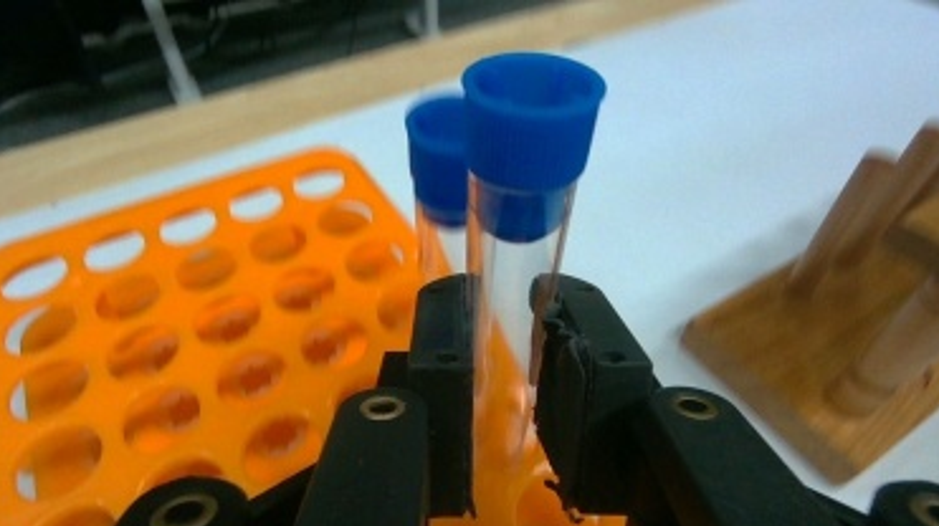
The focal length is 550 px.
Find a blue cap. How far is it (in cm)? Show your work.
Location: (436, 117)
Opposite edges: (434, 99), (439, 221)
Apparent size = √((439 - 434)² + (221 - 99)²) = 122 px
Actual size ≈ 1.7 cm
Depth = focal length × actual size / apparent size = 550 × 1.7 / 122 = 7.7 cm
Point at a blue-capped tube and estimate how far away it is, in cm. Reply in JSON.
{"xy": [532, 92], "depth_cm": 5.7}
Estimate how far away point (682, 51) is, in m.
0.363
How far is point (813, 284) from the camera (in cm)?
19.6
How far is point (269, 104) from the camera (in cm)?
35.4
